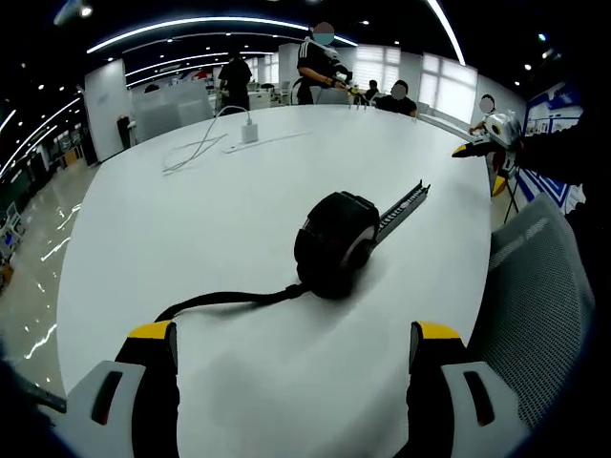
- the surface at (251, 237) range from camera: 10 inches
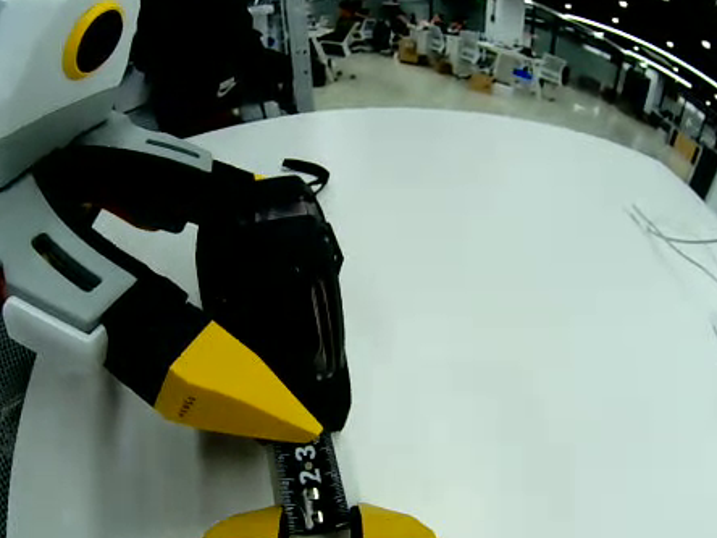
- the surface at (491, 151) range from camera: 14 inches
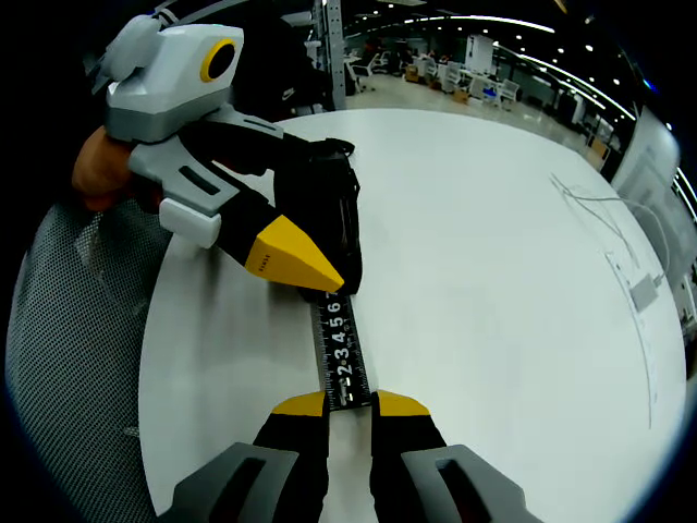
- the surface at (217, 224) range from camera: 4 inches
